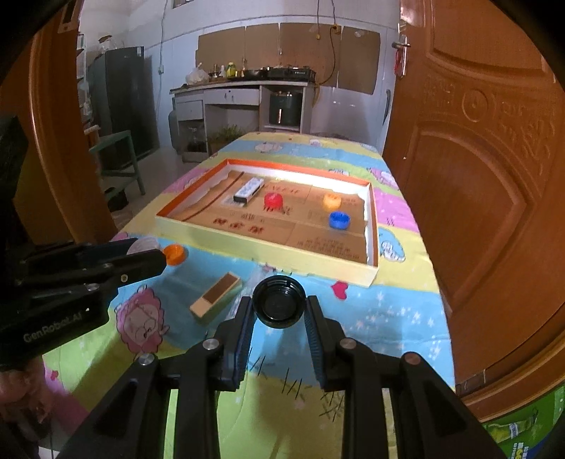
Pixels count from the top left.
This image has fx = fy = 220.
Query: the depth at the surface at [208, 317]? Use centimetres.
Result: 19.3
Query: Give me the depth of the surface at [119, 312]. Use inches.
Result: 7.5
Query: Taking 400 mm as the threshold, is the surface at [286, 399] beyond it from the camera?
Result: No.
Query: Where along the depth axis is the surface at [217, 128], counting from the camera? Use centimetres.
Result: 171.0
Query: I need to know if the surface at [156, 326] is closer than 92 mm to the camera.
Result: No.
